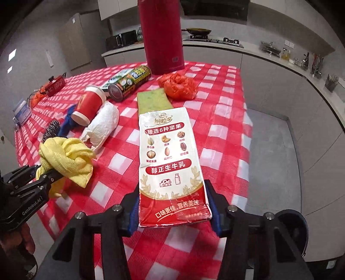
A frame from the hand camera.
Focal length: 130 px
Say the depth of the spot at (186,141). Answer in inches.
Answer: 4.3 inches
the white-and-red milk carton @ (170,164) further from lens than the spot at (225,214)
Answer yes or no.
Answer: yes
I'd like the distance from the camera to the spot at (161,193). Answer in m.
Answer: 0.090 meters
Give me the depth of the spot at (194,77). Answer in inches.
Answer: 13.7 inches
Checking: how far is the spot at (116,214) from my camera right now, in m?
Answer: 0.066 meters
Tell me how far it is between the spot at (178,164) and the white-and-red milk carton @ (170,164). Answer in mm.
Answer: 6 millimeters
